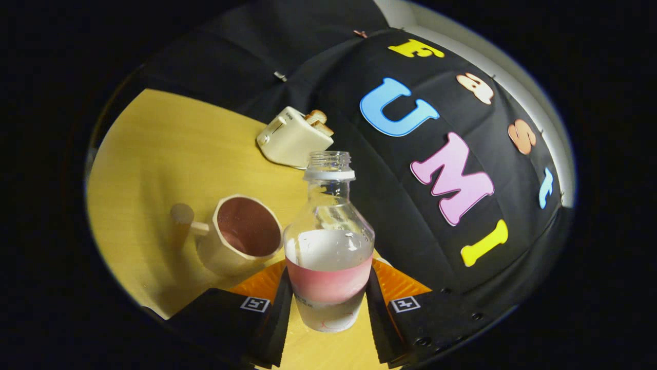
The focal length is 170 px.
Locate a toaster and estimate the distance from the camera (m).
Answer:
[293,137], 0.414 m

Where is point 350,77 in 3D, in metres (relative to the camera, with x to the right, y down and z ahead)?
(0.091, -0.684, 0.685)

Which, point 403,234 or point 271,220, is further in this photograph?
point 403,234

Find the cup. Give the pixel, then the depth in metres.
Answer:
(240, 236), 0.174 metres

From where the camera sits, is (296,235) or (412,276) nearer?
(296,235)

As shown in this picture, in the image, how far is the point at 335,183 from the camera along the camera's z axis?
0.095 m

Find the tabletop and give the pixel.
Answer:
(163, 154)

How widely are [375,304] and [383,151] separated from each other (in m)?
0.647

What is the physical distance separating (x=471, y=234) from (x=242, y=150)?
2.941ft

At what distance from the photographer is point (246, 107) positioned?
0.804m

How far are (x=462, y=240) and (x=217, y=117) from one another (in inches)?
44.21

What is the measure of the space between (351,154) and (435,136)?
1.209 feet

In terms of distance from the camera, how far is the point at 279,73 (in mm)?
716

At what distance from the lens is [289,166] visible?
0.521 metres

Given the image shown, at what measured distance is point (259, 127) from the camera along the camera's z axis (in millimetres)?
614

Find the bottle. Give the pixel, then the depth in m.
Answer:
(328, 247), 0.088 m

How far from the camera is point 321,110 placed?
74.6 cm

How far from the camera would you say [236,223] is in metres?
0.165

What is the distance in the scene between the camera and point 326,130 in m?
0.504

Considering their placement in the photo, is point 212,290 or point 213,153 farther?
point 213,153

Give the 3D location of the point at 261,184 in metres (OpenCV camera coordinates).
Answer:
(-0.161, -0.018, 0.350)
